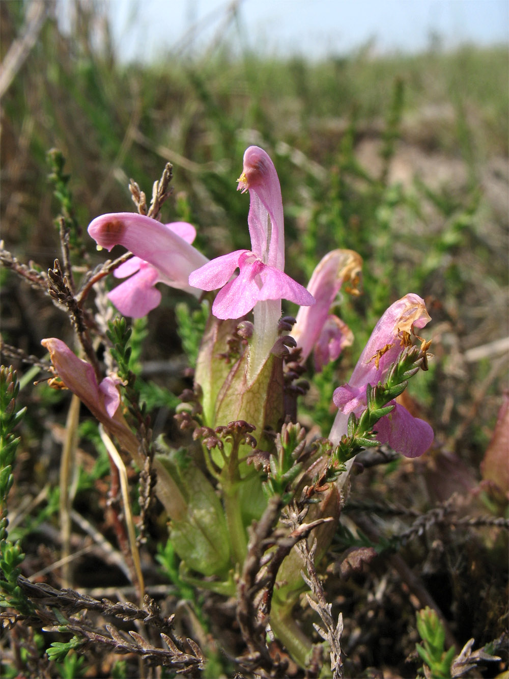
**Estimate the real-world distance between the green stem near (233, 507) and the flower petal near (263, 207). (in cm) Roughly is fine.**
3

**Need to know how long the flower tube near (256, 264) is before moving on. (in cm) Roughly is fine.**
2

